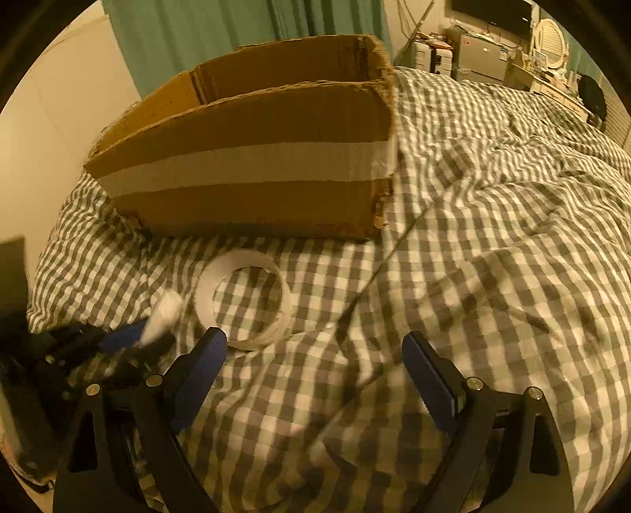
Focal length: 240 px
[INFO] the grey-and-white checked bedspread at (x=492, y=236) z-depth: 7 inches
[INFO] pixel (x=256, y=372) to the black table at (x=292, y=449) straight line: not in the image
